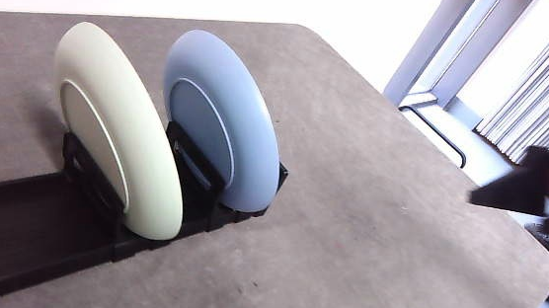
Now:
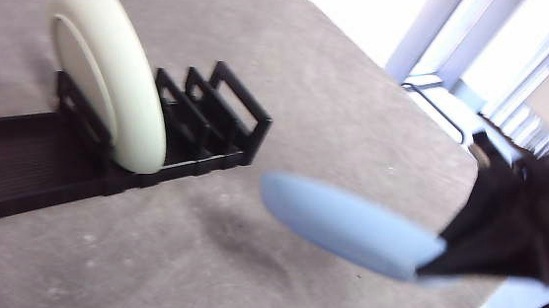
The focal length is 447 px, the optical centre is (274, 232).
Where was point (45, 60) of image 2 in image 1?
[49, 111]
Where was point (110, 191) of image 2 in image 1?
[118, 255]
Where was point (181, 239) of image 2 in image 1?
[194, 304]
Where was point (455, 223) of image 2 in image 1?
moved
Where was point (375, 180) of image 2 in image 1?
[389, 222]
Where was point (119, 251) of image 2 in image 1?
out of view
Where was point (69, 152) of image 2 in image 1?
[75, 214]
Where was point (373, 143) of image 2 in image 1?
[385, 182]
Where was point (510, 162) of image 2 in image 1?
moved
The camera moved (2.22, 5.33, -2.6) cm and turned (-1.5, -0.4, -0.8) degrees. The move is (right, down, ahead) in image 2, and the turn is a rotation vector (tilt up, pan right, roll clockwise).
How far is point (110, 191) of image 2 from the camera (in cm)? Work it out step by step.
Same point in image 1: (118, 255)
Lens distortion: small
Without the rotation = (118, 255) rotated by (1.5, 0.4, 0.8) degrees = (121, 241)
Shift in y = 241 - 191 = 50 px
Pixels from centre = 241 - 232 = 9 px
Depth = (focal length × move down - pixels from centre × move ahead) / shift = (447 × 5.33 - 9 × (-2.6)) / 50 = (2382.51 - (-23.4)) / 50 = 2405.91 / 50 = 48.1 cm
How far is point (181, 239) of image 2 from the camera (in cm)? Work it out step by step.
Same point in image 1: (194, 304)
Lens distortion: small
Without the rotation = (194, 304) rotated by (1.5, 0.4, 0.8) degrees = (197, 291)
Shift in y = 291 - 239 = 52 px
Pixels from centre = 291 - 232 = 59 px
Depth = (focal length × move down - pixels from centre × move ahead) / shift = (447 × 5.33 - 59 × (-2.6)) / 52 = (2382.51 - (-153.4)) / 52 = 2535.91 / 52 = 48.8 cm
